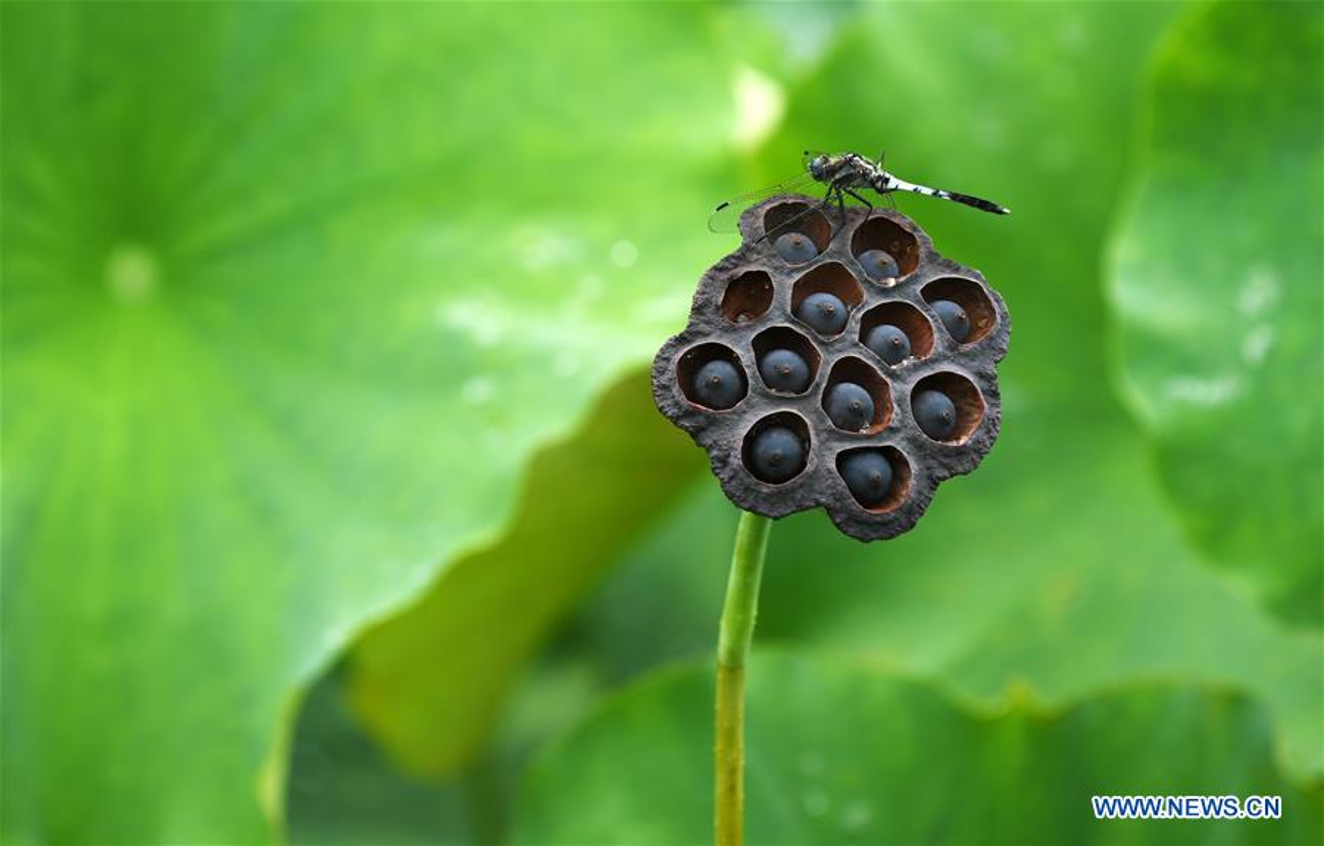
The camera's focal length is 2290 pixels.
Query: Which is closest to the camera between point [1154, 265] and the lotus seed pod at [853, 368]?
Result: The lotus seed pod at [853, 368]
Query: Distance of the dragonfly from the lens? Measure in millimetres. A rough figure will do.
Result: Roughly 534 millimetres
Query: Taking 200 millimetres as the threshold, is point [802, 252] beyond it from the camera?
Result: Yes
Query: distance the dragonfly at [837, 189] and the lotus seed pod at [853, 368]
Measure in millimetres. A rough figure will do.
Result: Roughly 63 millimetres
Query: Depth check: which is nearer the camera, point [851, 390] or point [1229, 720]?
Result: Point [851, 390]
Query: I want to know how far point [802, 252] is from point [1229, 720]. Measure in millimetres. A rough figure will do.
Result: Roughly 325 millimetres
